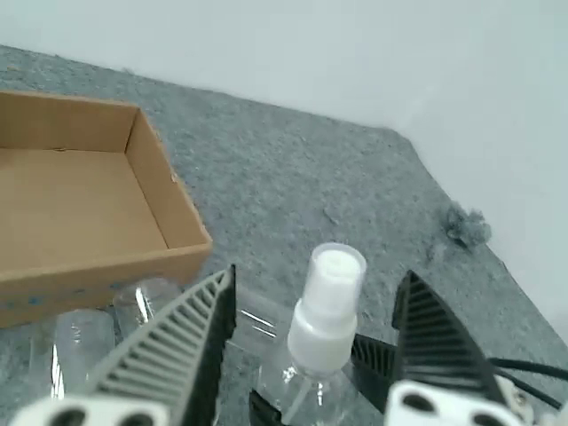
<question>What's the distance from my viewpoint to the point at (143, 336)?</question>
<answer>0.093 meters</answer>
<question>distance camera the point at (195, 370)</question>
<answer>0.085 meters</answer>
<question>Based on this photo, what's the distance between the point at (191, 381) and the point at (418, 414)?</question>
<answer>0.043 meters</answer>
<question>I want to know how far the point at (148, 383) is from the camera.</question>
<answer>0.080 meters</answer>
